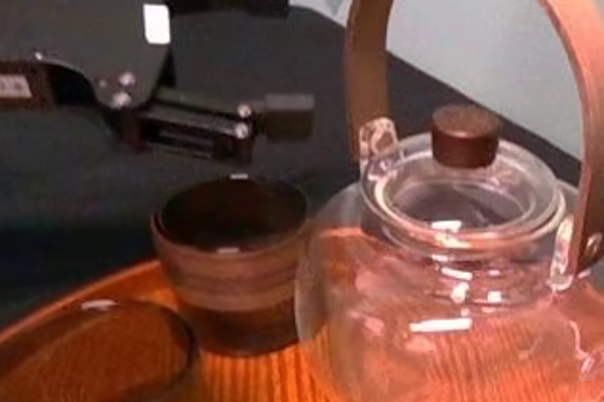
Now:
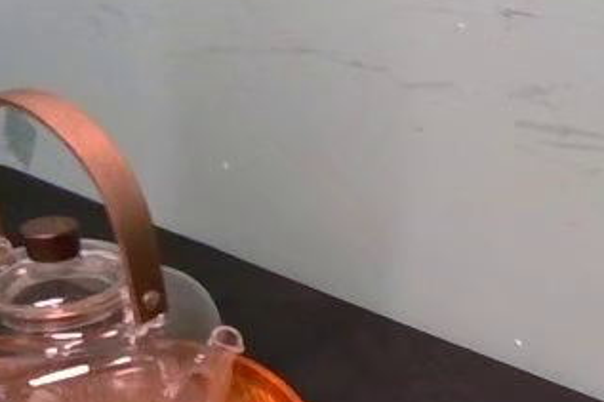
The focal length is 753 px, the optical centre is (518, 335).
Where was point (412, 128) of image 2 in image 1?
out of view
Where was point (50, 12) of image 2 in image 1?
out of view
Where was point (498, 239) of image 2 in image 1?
out of view
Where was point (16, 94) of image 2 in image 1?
out of view
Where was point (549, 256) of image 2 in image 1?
out of view
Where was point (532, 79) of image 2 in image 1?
out of view
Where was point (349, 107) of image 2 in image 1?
out of view
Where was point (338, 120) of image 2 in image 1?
out of view
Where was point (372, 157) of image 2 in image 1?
out of view
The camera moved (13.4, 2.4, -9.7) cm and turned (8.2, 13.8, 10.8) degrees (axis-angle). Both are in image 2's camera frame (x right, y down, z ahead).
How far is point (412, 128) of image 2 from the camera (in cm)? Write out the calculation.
Match in image 1: out of view, so can't triangulate
Depth ~ 49.1 cm
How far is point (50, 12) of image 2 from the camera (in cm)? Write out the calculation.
Match in image 1: out of view, so can't triangulate
Depth ~ 67.3 cm
